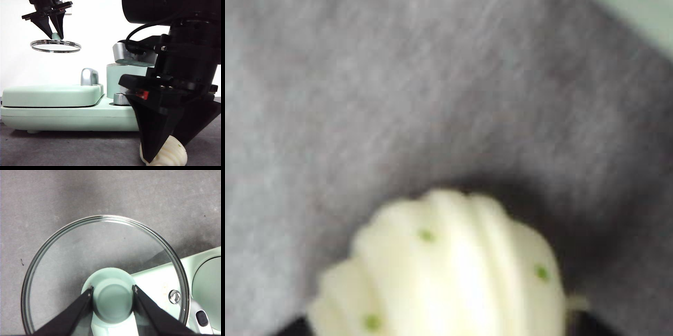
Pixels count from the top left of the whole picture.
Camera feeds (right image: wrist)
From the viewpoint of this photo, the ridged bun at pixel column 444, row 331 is 101 mm away.
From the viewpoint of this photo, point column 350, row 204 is 130 mm away.
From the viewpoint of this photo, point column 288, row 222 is 131 mm away.
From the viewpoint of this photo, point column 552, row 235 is 128 mm away.
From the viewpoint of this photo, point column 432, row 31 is 126 mm away.
